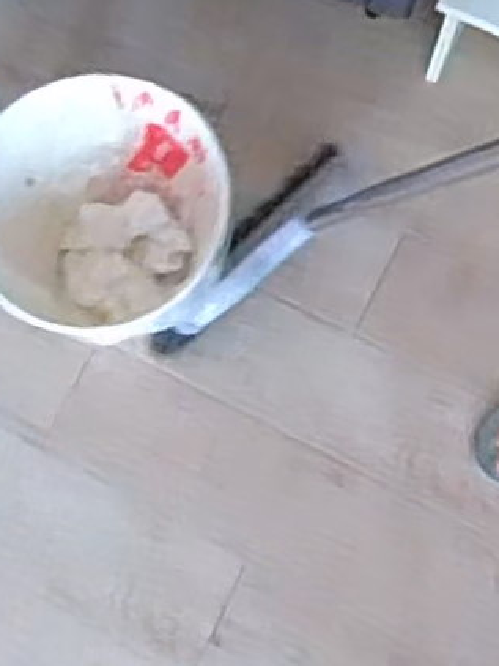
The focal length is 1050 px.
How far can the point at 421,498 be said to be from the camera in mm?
1255

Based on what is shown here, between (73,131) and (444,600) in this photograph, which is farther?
(444,600)

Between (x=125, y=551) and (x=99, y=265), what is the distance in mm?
338

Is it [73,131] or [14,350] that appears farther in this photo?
[14,350]

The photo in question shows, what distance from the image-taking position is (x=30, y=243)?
50.45 inches

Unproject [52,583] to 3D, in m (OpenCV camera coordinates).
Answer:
(-0.226, 0.284, 1.223)

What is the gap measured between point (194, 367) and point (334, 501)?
22.7 centimetres

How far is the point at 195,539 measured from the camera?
1237 millimetres

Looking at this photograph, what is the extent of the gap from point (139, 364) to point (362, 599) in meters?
0.371

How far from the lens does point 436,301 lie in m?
1.311

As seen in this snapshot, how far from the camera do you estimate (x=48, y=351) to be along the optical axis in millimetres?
1290

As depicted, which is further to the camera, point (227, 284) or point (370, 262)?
point (370, 262)

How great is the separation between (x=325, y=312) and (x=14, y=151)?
431mm

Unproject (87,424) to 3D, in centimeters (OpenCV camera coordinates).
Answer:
(-19.3, 10.7, 125.1)

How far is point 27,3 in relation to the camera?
1.355 meters

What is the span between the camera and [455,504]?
1.253m

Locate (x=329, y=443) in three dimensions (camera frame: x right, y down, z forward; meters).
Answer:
(0.094, 0.129, 1.267)

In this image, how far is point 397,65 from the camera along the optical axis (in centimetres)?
136.1

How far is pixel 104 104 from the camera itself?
1.091m

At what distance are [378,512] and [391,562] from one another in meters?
0.057

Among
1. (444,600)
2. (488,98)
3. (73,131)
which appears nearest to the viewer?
(73,131)

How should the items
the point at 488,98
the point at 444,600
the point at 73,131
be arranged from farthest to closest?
the point at 488,98 → the point at 444,600 → the point at 73,131

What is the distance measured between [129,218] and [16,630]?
0.493 m
